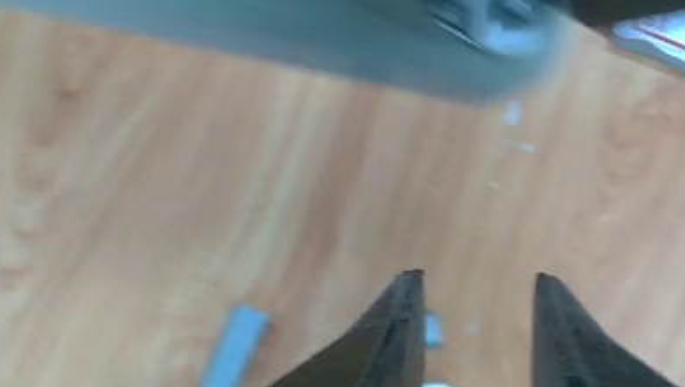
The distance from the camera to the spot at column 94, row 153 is 31.1 centimetres.
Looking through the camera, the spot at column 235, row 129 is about 29.8 centimetres away.
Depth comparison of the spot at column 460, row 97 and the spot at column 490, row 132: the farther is the spot at column 490, row 132.
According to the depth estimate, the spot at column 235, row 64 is 29.8 centimetres from the camera.
